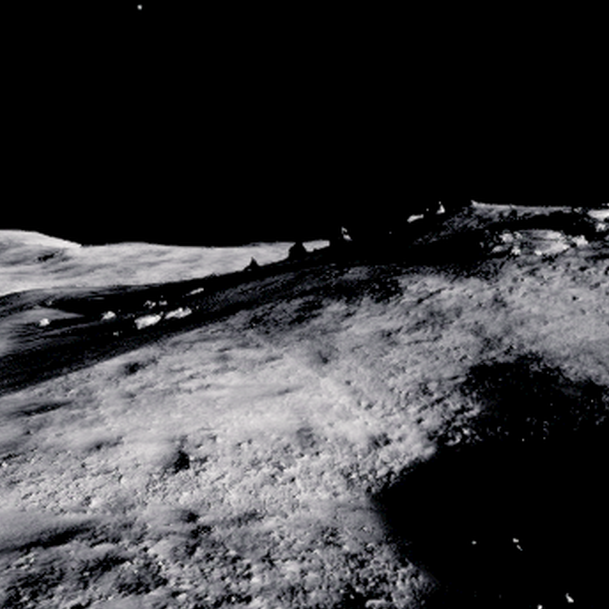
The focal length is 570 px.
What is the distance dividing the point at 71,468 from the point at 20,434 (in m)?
1.48

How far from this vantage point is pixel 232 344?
1327 cm

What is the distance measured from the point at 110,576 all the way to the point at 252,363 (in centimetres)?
786

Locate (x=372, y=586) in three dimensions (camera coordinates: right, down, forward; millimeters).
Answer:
(542, 2275, 4388)

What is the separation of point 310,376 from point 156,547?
6782 millimetres

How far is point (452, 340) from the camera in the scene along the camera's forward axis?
1395 cm

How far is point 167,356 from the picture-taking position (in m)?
11.8

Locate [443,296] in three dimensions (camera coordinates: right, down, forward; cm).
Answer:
(399, -7, 1800)

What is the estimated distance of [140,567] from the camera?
13.6 ft

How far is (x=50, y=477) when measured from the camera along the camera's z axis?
19.0ft

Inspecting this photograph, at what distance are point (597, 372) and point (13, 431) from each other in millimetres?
10239

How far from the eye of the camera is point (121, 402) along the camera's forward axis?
344 inches

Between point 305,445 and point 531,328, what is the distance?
8680 mm

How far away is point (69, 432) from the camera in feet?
23.7

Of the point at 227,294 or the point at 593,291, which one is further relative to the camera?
the point at 227,294

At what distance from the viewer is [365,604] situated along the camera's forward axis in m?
4.06

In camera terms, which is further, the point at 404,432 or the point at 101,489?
the point at 404,432

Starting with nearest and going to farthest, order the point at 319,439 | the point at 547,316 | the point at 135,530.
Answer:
the point at 135,530, the point at 319,439, the point at 547,316

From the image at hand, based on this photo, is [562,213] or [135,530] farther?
[562,213]

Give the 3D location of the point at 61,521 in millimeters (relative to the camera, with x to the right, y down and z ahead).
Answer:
(-2333, 2080, 4914)

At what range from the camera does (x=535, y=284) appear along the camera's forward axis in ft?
62.4

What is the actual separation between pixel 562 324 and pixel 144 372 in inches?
403

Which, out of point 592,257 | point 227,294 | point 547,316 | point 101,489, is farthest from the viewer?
point 227,294
